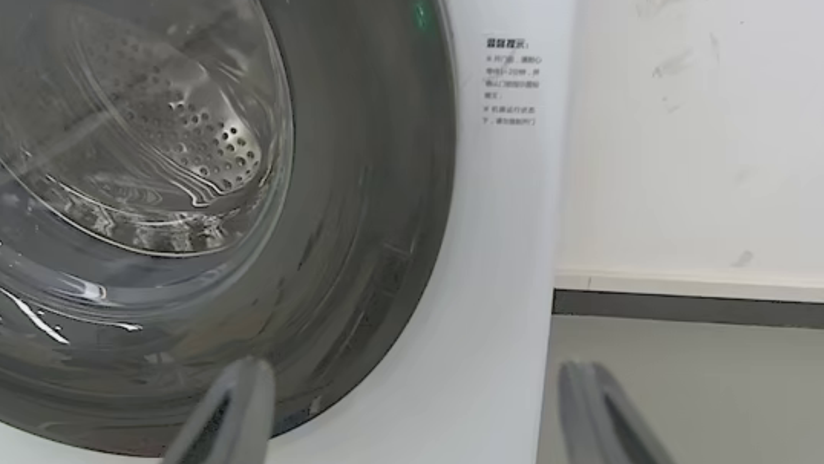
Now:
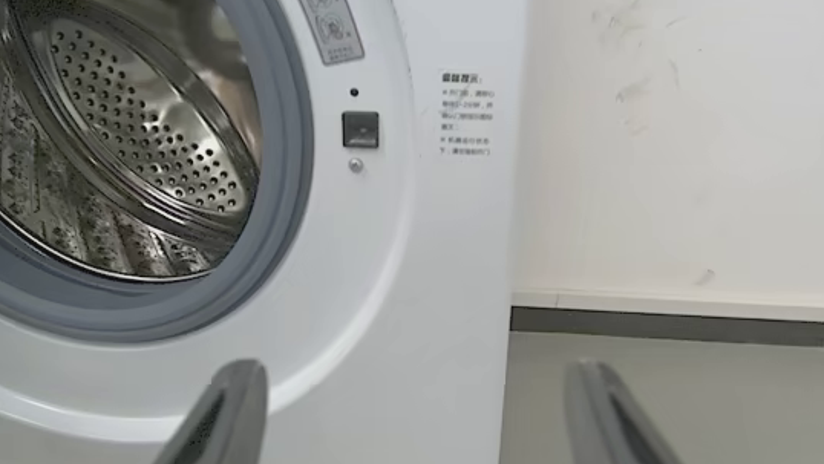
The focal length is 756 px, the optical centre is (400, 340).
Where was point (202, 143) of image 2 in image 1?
[228, 122]
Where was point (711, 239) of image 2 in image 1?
[750, 220]
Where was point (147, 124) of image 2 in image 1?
[173, 103]
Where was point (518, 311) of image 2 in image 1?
[558, 292]
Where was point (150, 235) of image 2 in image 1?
[175, 212]
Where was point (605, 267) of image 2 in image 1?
[640, 248]
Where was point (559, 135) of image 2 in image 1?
[594, 112]
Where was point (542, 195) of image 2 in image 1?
[576, 174]
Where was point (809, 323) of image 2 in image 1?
out of view
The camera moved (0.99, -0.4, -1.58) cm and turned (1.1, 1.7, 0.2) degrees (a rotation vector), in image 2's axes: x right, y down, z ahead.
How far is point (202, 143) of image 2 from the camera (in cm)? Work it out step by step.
In image 1: (228, 122)
Lens distortion: small
Corrected for the turn = (228, 122) rotated by (-1.1, -1.7, -0.2) degrees = (204, 137)
Shift in y = 137 - 143 = -6 px, too small to triangulate
Estimated depth ≈ 87.4 cm
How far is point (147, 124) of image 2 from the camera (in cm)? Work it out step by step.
In image 1: (173, 103)
Lens distortion: small
Corrected for the turn = (173, 103) rotated by (-1.1, -1.7, -0.2) degrees = (149, 118)
Shift in y = 118 - 124 = -6 px, too small to triangulate
Estimated depth ≈ 86.8 cm
